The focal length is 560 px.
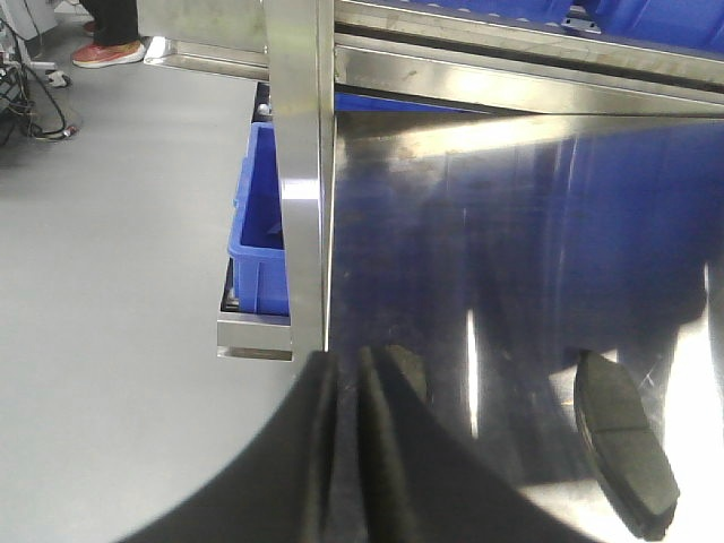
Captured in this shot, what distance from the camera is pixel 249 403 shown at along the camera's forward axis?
117.3 centimetres

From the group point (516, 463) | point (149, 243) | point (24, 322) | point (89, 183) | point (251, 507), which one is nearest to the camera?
point (251, 507)

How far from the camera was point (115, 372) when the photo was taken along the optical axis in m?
1.211

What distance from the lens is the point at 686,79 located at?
24.60 inches

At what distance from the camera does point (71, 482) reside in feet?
3.417

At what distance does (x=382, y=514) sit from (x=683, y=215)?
0.503m

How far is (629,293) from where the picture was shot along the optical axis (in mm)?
415

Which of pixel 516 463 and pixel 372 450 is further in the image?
pixel 516 463

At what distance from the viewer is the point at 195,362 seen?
1237mm

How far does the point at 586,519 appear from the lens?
30.0 cm

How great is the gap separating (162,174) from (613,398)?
1.563m

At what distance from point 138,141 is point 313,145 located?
138.0 cm

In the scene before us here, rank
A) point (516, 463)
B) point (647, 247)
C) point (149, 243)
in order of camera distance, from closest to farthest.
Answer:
point (516, 463) → point (647, 247) → point (149, 243)

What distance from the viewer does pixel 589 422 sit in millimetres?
335

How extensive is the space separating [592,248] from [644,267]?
39mm

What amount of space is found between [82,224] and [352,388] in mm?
1396

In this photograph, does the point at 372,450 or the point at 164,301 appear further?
the point at 164,301

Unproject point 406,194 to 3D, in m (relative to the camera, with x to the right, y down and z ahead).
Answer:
(0.048, -0.046, 0.490)

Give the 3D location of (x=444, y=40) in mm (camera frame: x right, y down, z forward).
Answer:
(96, -216, 588)

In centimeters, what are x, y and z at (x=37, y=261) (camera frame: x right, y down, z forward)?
(-79.3, 3.8, 142.2)

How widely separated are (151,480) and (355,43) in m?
0.897

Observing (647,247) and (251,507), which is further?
(647,247)

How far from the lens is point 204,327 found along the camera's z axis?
131.1 cm
